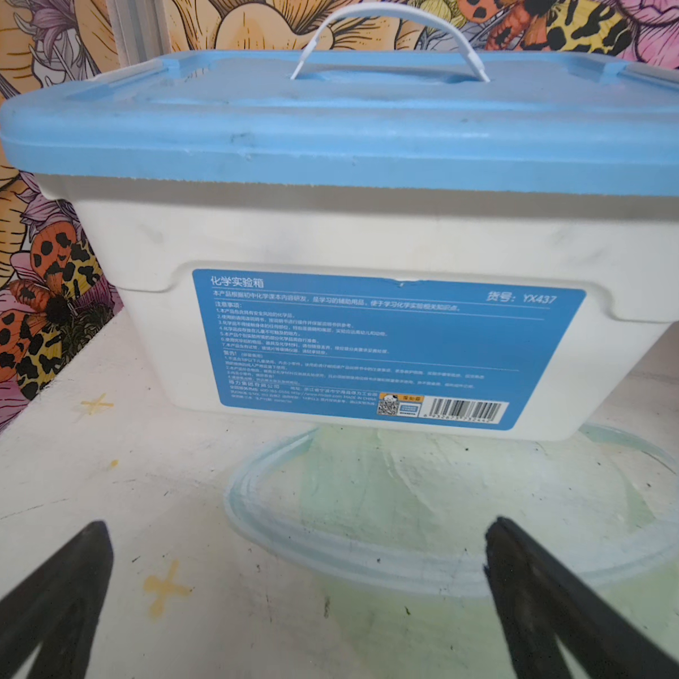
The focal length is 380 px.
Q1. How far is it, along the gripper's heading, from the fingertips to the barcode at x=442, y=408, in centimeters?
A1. The barcode at x=442, y=408: 11.6 cm.

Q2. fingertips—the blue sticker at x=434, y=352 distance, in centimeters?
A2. That's about 12.4 cm.

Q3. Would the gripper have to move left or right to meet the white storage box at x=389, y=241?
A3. Right for the white storage box at x=389, y=241.

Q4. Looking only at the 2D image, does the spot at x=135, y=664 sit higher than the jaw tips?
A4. No.

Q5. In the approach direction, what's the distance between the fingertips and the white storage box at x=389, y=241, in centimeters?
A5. About 8.9 cm, forward only.

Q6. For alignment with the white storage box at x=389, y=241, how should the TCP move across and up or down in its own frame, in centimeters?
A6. The gripper should go 3.4 cm right and 4.8 cm up.

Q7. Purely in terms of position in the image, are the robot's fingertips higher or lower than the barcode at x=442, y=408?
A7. The robot's fingertips are lower in the image.

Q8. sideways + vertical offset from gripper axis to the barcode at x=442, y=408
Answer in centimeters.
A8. To line the gripper up with the barcode at x=442, y=408 in its own frame, it should move 8.0 cm right and 5.1 cm down.

